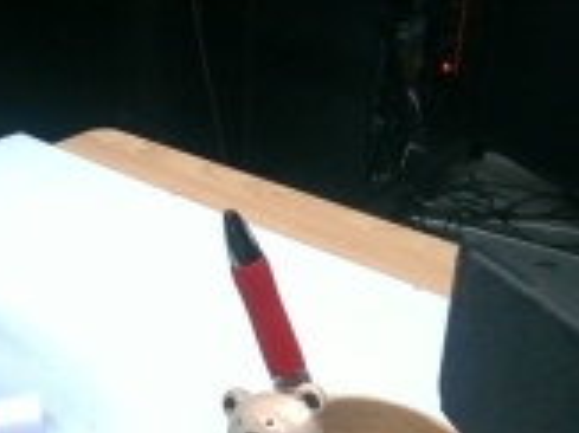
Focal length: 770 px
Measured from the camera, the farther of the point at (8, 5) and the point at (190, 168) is the point at (8, 5).
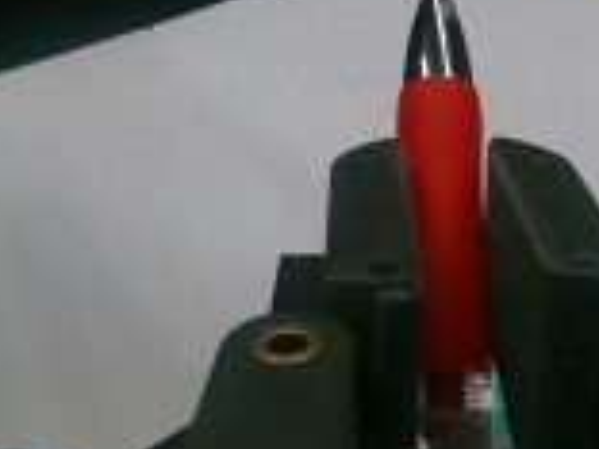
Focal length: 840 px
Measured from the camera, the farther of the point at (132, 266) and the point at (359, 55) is the point at (359, 55).
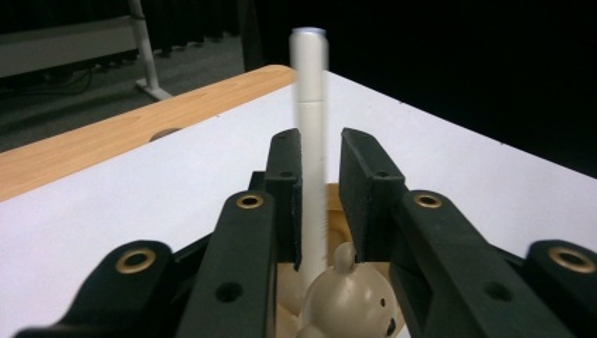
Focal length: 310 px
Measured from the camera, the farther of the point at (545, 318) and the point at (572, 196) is the point at (572, 196).
